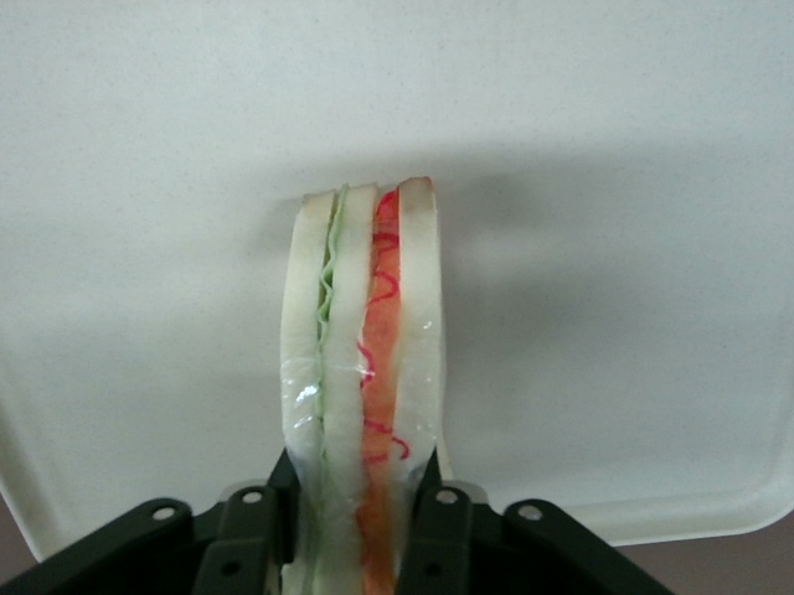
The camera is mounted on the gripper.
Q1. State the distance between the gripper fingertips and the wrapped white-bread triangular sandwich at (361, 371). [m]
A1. roughly 0.052 metres

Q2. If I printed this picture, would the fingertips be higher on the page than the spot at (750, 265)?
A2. no

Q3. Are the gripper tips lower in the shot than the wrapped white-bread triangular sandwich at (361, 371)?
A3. yes

